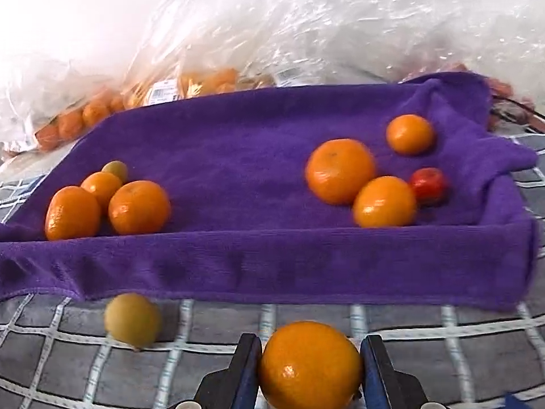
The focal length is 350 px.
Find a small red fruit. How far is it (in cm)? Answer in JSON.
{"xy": [430, 184], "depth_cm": 19.8}
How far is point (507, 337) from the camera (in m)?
0.139
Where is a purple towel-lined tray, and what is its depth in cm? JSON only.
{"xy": [248, 267], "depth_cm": 15.5}
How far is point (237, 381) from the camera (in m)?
0.089
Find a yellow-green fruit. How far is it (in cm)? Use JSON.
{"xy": [133, 319], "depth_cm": 14.4}
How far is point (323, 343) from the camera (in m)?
0.106
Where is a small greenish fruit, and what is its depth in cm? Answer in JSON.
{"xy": [114, 168], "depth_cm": 24.0}
